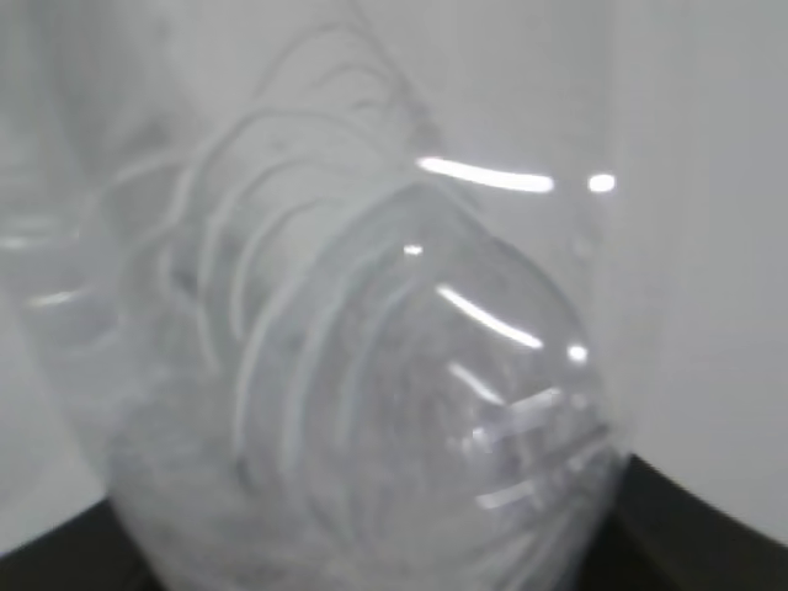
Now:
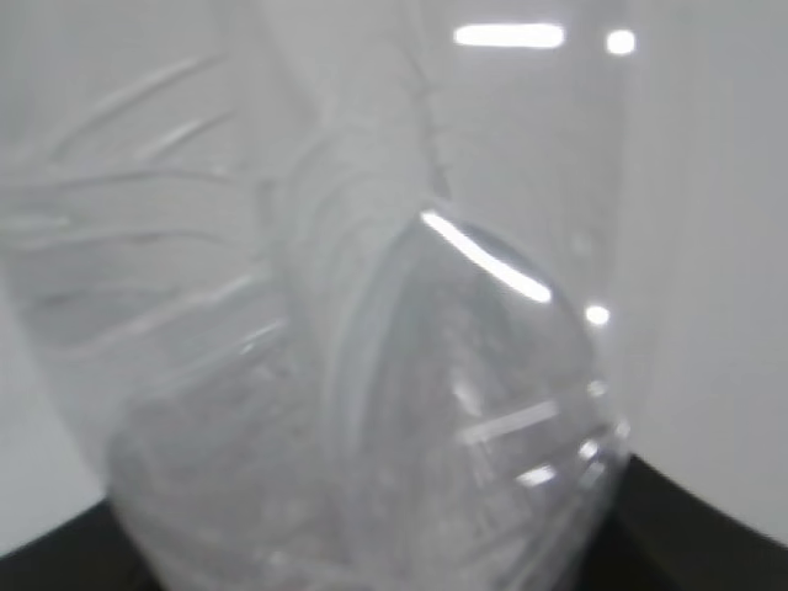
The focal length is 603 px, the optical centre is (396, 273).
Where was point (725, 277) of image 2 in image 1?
out of view
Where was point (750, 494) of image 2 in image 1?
out of view
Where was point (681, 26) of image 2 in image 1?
out of view
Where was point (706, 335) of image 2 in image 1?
out of view
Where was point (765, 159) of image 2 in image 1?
out of view
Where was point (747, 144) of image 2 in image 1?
out of view
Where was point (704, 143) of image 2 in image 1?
out of view
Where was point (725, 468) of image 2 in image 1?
out of view
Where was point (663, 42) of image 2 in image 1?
out of view
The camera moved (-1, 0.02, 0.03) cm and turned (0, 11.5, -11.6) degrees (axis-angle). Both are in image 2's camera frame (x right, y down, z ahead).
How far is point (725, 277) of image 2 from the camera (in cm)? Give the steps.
Same point in image 1: out of view, so can't triangulate
Estimated depth: about 28.3 cm
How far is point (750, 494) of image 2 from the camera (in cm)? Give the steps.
Same point in image 1: out of view, so can't triangulate
Estimated depth: about 26.0 cm
